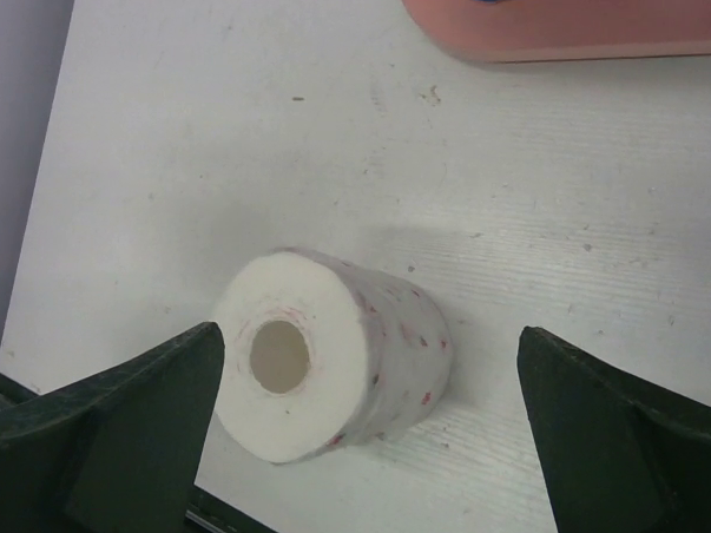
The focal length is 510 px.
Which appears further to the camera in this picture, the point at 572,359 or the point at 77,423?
the point at 572,359

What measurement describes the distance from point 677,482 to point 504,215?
0.279 metres

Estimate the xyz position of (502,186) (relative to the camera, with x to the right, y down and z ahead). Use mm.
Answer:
(99, -53, 338)

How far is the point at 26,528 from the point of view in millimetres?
67

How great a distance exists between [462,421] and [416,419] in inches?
1.37

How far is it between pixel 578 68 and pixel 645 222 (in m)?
0.108

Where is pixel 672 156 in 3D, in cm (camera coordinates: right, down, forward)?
(18.4, -6.4, 28.6)

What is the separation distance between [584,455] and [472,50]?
29.6 cm

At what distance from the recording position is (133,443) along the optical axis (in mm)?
96

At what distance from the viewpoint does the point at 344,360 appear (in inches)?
9.88

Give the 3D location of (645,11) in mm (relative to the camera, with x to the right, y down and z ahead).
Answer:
(162, -143, 277)

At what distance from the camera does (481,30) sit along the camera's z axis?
328mm

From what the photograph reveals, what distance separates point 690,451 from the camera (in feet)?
0.215

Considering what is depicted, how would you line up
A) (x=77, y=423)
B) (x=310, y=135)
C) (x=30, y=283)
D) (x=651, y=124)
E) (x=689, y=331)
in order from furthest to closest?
(x=30, y=283) → (x=310, y=135) → (x=651, y=124) → (x=689, y=331) → (x=77, y=423)

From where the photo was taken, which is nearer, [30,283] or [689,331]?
[689,331]

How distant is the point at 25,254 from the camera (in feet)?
2.107

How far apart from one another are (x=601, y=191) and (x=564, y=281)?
59 millimetres

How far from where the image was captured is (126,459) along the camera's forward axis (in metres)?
0.092

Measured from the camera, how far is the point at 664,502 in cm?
7.1

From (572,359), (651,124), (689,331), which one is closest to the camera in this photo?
(572,359)

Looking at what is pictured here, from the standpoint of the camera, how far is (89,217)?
582 mm

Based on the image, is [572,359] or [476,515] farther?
[476,515]

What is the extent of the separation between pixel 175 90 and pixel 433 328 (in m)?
0.380
